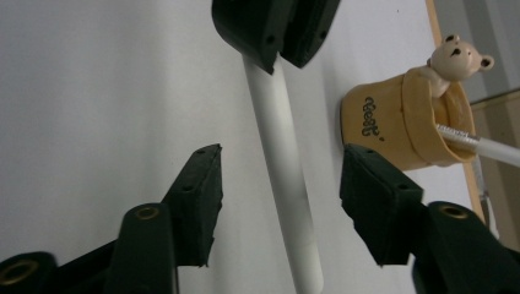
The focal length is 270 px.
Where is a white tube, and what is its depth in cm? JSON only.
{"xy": [267, 88], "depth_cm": 8.9}
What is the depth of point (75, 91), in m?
0.133
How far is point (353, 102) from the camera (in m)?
0.225
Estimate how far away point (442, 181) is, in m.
0.322
